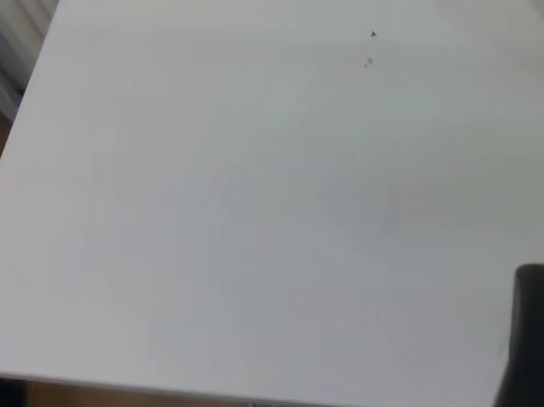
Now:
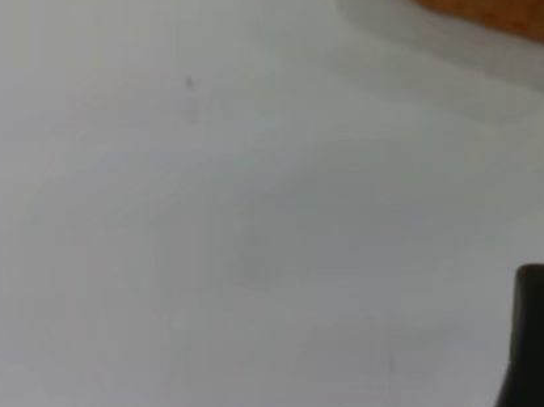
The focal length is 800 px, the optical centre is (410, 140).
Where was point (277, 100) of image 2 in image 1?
[449, 70]
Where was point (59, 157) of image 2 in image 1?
[244, 77]
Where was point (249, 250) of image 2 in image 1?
[392, 203]
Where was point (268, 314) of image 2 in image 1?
[395, 267]
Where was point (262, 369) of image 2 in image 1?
[379, 316]
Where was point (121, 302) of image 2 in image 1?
[268, 220]
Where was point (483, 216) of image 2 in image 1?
out of view
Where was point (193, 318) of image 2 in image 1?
[327, 251]
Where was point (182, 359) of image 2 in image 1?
[310, 285]
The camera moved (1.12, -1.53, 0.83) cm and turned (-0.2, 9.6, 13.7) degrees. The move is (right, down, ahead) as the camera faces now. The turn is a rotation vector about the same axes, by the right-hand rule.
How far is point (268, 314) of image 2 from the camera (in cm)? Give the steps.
Same point in image 1: (395, 267)
Lens distortion: small
Without the rotation = (395, 267) rotated by (0.2, -9.6, -13.7) degrees = (291, 282)
Parallax in y = 282 - 314 = -32 px
Pixels from centre = 282 - 140 = 142 px
Depth = (focal length * move down - pixels from centre * move ahead) / parallax = (800 * (-1.53) - 142 * 0.83) / (-32) = (-1224 - 117.86) / (-32) = -1341.86 / (-32) = 41.9 cm
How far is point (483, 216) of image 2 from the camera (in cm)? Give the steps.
Same point in image 1: out of view, so can't triangulate
Estimated depth: about 45.0 cm
